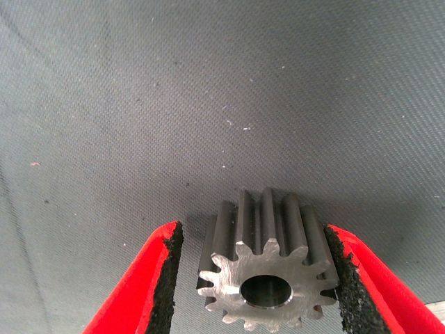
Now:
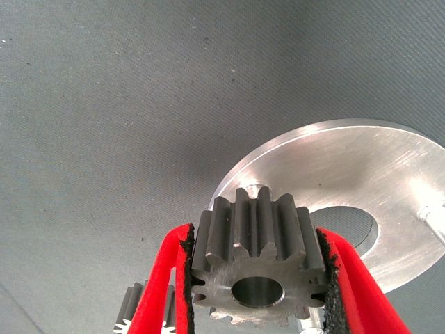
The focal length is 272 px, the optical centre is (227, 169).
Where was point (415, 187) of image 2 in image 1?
out of view
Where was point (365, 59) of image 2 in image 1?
out of view
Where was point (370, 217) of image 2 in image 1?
out of view
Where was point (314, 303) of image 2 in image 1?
on the gripper
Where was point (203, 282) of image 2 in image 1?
on the gripper
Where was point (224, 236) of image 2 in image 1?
on the gripper
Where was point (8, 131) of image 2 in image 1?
hidden
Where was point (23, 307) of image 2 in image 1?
out of view
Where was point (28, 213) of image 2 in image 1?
hidden
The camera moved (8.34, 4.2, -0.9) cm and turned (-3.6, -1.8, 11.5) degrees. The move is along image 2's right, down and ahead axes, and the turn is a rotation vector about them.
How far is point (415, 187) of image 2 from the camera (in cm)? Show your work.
Match in image 1: out of view, so can't triangulate
Estimated depth ≈ 12.3 cm
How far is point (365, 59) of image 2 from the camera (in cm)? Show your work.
Match in image 1: out of view, so can't triangulate
Estimated depth ≈ 9.9 cm
